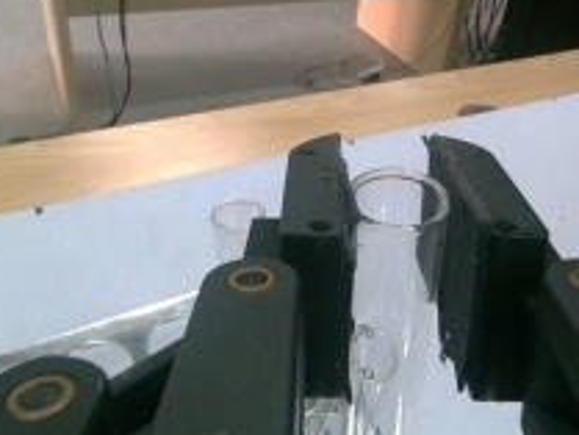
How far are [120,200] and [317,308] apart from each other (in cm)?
28.1

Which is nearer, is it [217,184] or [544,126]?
[217,184]

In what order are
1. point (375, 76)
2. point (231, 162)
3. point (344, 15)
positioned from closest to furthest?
point (231, 162), point (375, 76), point (344, 15)

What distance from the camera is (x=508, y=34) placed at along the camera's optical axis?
144.9 centimetres

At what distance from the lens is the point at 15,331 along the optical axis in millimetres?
271

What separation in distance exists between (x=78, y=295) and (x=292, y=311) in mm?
243

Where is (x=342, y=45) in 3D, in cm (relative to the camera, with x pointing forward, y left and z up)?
(215.8, -19.5, 62.8)

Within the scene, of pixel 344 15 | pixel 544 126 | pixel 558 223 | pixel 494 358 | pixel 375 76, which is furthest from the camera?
pixel 344 15

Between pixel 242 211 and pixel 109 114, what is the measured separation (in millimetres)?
1625

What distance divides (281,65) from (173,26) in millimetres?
491

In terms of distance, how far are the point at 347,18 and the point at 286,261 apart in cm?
246.8

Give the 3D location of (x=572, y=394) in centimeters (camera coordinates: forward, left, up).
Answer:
(7.1, -3.4, -2.1)

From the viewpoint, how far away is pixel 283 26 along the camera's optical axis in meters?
2.276

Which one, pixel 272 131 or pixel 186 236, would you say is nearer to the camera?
pixel 186 236

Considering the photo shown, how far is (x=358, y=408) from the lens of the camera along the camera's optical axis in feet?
0.329

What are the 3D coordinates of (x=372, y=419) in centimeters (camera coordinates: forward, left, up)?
(10.0, -1.4, -3.3)

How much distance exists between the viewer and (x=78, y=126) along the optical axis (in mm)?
1625

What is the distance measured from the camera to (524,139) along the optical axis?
430 millimetres

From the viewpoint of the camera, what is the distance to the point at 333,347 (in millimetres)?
85

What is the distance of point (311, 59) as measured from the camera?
2055 millimetres

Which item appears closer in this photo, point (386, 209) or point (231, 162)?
point (386, 209)

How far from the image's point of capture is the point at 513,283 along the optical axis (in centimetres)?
7.9

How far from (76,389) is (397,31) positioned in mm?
2152
